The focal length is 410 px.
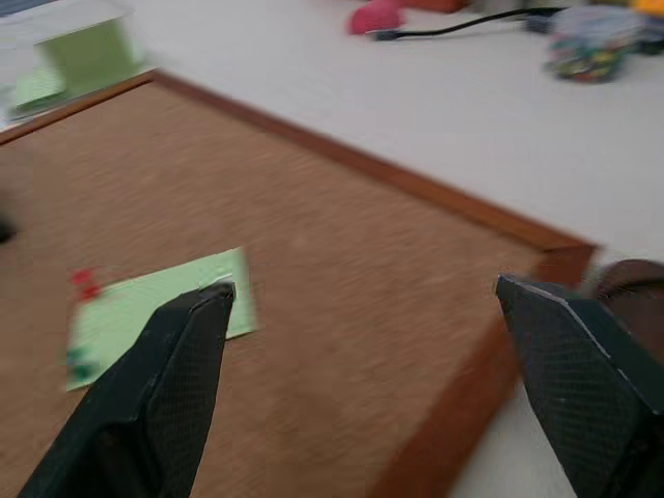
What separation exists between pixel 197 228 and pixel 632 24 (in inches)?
13.41

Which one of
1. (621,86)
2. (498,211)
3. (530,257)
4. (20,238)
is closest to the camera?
(530,257)

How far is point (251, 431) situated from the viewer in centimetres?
13.9

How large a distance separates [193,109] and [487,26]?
31.3 cm

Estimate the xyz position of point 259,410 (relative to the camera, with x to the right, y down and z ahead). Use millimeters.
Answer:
(-23, 57, 144)

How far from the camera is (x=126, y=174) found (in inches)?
10.39

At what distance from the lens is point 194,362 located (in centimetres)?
7.7

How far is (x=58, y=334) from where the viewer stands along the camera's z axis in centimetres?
17.8

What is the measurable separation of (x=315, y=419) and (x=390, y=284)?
0.07 meters

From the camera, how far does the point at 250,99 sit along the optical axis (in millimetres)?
344

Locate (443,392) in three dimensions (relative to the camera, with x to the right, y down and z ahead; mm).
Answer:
(42, 50, 142)

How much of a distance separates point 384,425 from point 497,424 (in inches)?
1.56

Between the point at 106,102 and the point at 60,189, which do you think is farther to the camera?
the point at 106,102

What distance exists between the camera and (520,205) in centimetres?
22.1

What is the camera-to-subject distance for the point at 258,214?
0.22m

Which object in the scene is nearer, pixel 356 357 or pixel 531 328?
pixel 531 328

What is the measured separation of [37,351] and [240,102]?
0.727 ft

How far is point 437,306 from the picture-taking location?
0.17m

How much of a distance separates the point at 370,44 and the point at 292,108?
0.15 meters

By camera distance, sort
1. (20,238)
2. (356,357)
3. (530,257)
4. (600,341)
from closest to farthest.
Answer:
(600,341)
(356,357)
(530,257)
(20,238)

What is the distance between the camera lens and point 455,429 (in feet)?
0.43

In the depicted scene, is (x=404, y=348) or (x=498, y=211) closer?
(x=404, y=348)

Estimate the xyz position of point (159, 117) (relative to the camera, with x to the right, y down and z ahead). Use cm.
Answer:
(-12.8, -10.3, 31.7)
